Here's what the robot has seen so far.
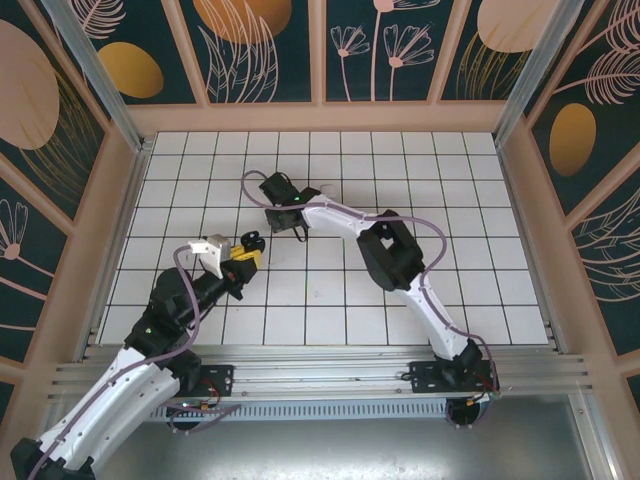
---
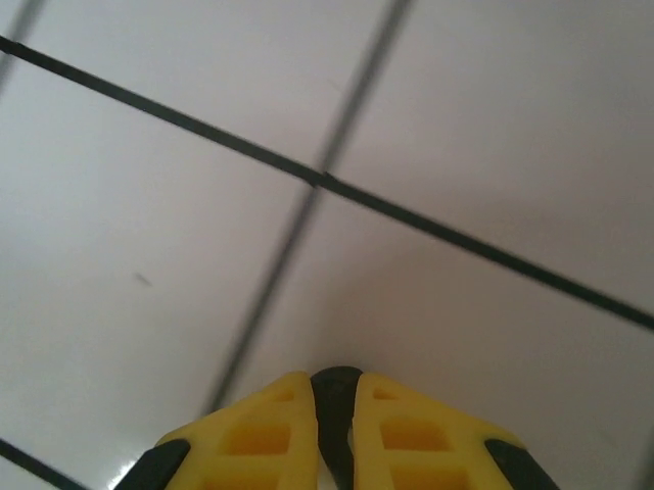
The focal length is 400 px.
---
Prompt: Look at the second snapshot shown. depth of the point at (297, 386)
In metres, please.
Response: about 0.083m

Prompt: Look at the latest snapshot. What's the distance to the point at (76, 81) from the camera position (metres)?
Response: about 0.114m

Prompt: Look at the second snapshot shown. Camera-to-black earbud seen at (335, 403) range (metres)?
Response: about 0.095m

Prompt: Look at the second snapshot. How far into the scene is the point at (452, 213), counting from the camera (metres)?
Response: about 0.101m

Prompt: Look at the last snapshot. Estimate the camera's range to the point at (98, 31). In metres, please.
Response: about 0.114m

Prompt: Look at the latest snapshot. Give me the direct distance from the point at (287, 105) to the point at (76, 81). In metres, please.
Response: about 0.062m

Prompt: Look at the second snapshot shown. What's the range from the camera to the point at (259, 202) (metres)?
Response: about 0.105m

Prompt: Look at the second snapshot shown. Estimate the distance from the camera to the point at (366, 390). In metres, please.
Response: about 0.081m

